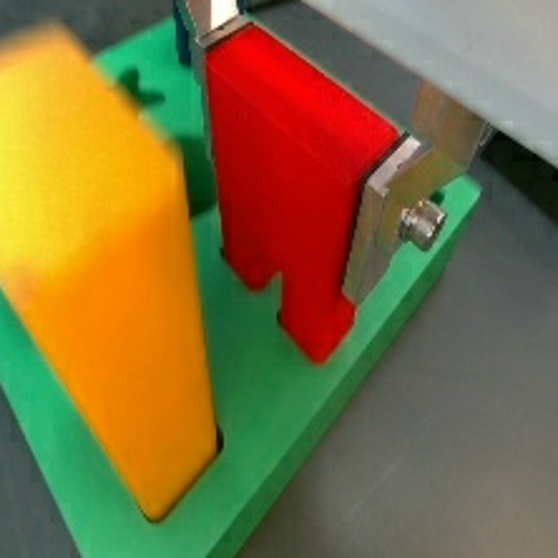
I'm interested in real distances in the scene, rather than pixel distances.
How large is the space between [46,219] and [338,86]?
0.308 feet

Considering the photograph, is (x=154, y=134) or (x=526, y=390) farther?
(x=526, y=390)

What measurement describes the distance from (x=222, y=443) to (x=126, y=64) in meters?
0.208

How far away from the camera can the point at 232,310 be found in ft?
0.574

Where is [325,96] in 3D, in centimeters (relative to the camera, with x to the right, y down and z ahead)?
(1.4, -4.3, 12.4)

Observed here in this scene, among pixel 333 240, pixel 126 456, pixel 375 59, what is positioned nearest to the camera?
pixel 126 456

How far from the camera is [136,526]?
131 millimetres

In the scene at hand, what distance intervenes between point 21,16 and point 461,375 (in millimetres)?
375

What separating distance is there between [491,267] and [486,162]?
8.7cm

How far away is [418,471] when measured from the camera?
0.199 meters

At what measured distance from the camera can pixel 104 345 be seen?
0.072 meters

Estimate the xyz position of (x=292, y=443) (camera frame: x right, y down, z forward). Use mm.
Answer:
(5, 47, 151)

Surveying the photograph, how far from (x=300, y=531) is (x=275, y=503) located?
15 mm

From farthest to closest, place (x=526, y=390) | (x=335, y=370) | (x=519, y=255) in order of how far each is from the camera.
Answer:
(x=519, y=255) > (x=526, y=390) > (x=335, y=370)

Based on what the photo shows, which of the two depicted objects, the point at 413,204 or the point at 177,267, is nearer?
the point at 177,267

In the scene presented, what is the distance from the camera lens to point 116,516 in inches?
5.20

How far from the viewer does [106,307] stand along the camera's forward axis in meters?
0.068

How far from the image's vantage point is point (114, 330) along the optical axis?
0.072 meters

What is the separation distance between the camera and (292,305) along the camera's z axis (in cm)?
15.9

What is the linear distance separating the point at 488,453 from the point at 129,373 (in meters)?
0.195

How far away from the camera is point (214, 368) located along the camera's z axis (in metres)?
0.161

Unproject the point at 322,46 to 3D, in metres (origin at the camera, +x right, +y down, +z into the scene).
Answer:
(0.043, -0.170, 0.384)

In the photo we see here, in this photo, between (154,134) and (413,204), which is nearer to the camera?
(154,134)
